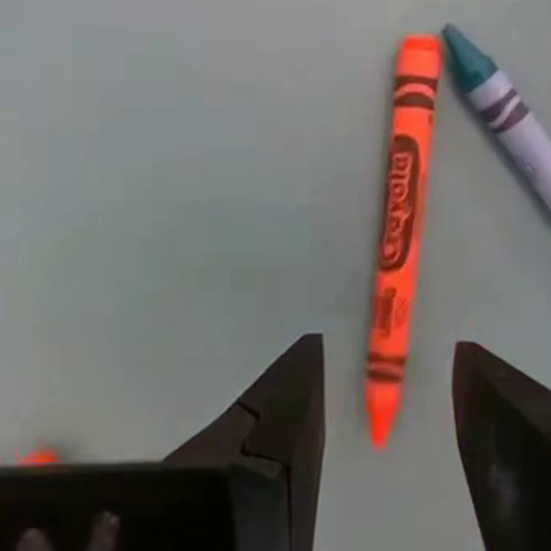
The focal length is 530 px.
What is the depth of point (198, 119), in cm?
11.8
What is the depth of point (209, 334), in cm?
12.8
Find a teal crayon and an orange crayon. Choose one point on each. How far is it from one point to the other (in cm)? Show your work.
Teal crayon: pixel (479, 79), depth: about 11.6 cm
Orange crayon: pixel (418, 68), depth: about 11.6 cm
Difference across the image: about 1.4 cm
Depth difference = 11.6 - 11.6 = 0.0 cm
Distance = sqrt(difference across the image^2 + depth difference^2) = sqrt(1.4^2 + 0.0^2) = 1.4 cm
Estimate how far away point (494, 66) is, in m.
0.116
